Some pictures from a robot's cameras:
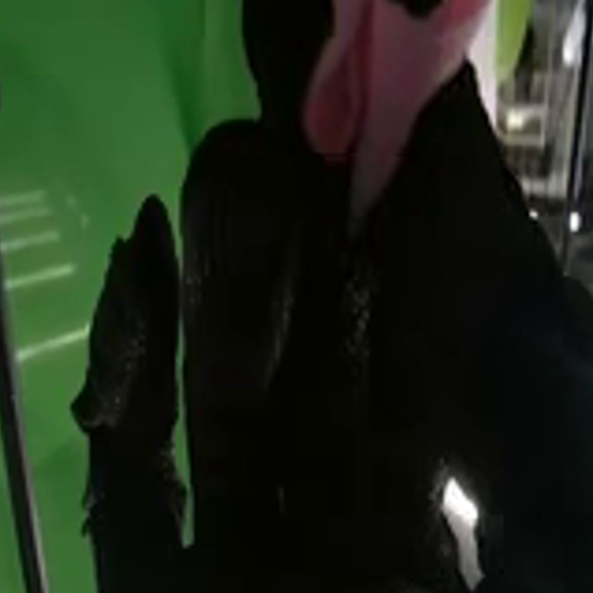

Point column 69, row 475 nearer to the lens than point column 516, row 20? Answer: Yes.
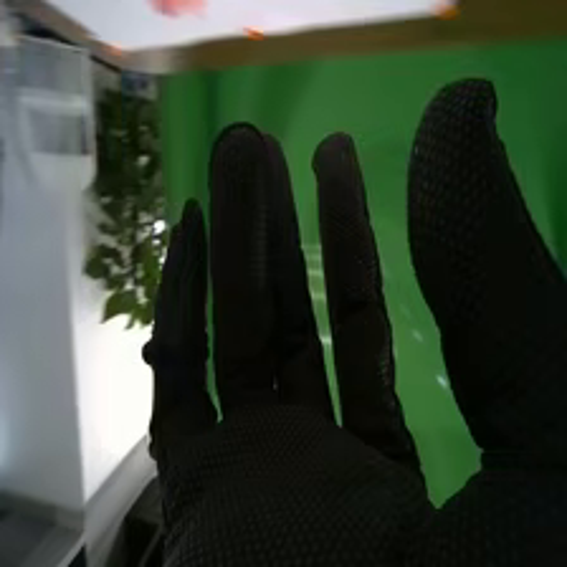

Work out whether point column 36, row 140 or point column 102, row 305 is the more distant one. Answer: point column 102, row 305
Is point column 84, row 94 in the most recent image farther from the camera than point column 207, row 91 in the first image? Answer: Yes.
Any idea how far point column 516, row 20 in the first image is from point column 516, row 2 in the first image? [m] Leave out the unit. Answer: 0.06
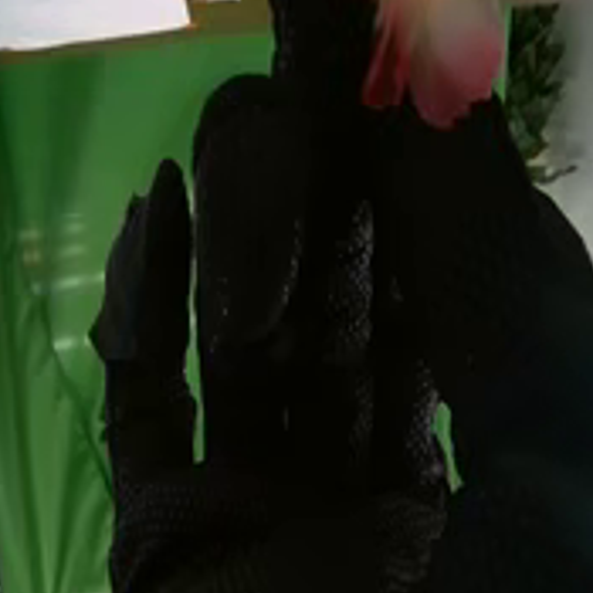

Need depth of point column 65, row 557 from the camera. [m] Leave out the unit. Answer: 1.32
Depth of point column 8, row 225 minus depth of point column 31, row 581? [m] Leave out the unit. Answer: -0.23
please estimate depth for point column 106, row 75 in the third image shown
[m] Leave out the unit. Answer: 1.07
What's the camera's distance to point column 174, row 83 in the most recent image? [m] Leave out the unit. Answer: 1.14
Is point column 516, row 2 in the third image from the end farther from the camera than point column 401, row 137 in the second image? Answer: Yes.
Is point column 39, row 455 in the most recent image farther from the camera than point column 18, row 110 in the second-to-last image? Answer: No.
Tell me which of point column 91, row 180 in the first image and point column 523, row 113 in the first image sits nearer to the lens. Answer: point column 91, row 180 in the first image
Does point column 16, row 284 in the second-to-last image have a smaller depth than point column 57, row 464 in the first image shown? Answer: No.
